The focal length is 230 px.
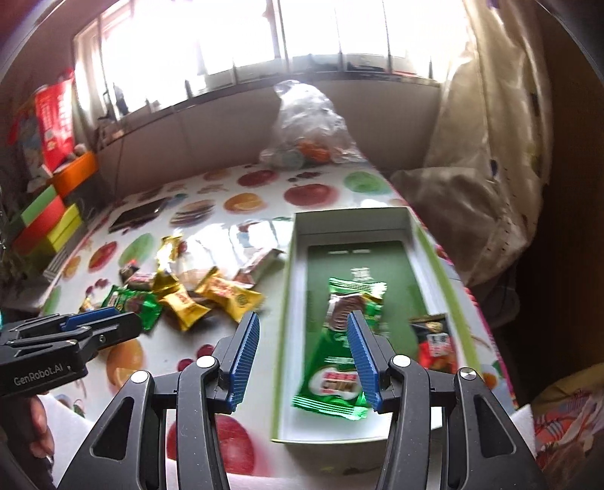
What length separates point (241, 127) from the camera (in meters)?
0.54

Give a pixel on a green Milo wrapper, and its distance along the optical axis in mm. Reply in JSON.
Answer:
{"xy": [340, 347], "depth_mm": 169}

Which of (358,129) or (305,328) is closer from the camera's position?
(305,328)

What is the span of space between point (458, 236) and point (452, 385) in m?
0.52

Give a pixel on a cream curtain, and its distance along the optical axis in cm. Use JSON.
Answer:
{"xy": [472, 189], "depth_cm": 42.9}

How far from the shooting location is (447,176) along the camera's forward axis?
46.5 cm

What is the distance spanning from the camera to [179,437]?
0.134 ft

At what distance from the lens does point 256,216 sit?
360mm

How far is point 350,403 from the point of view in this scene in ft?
0.46

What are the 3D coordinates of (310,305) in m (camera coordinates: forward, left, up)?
(0.221, -0.009, -0.048)

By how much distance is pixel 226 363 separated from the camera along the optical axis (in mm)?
77

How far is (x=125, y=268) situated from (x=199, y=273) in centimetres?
14.0

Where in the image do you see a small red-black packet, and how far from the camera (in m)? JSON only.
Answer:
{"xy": [434, 343], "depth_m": 0.154}

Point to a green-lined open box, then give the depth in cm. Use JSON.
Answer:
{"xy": [298, 271], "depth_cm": 25.3}

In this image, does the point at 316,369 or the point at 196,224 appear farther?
the point at 196,224

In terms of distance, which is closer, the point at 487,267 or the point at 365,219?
the point at 365,219

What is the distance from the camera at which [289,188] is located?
423mm

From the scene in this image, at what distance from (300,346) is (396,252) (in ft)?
0.51

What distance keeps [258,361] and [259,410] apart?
0.04m

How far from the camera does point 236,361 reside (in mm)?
80

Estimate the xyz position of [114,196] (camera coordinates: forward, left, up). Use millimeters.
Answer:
(573, 622, 203)
